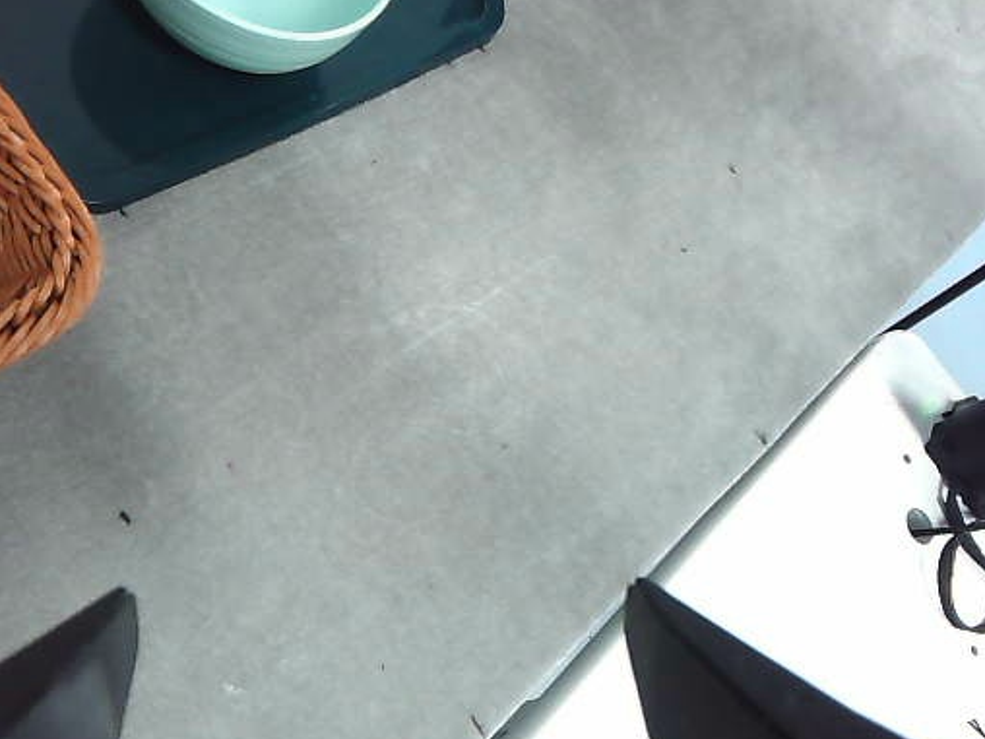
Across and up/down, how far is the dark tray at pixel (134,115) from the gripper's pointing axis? left by 10.4 centimetres and up by 5.2 centimetres
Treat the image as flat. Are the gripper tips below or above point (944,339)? below
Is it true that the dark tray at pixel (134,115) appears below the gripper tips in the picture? no
